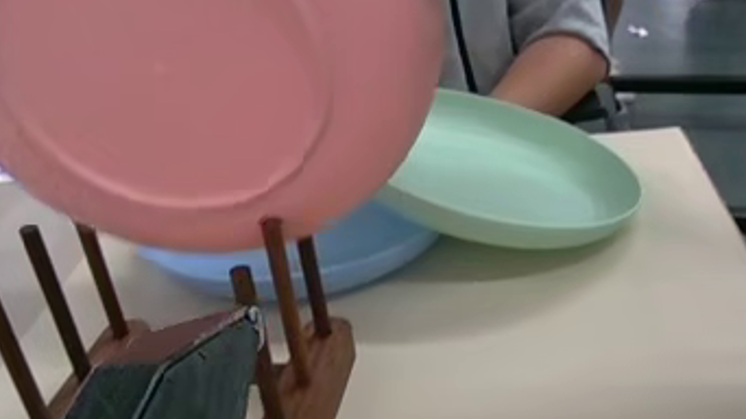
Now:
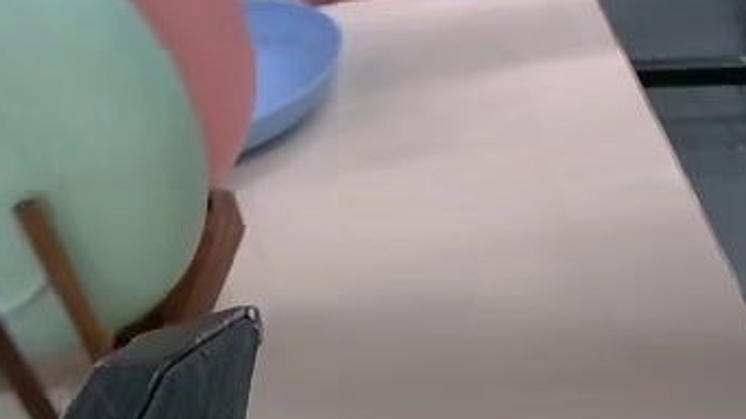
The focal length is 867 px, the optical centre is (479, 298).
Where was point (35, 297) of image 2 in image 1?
hidden
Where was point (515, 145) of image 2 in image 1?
[621, 294]
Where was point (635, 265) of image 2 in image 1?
out of view
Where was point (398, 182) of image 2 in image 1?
[507, 322]
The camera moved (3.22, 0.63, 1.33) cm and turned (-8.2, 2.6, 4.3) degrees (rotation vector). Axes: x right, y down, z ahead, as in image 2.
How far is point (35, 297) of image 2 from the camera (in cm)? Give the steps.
In image 1: hidden, so can't triangulate
Depth ~ 28.8 cm
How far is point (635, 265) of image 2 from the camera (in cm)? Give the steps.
In image 1: out of view, so can't triangulate
Depth ~ 35.6 cm
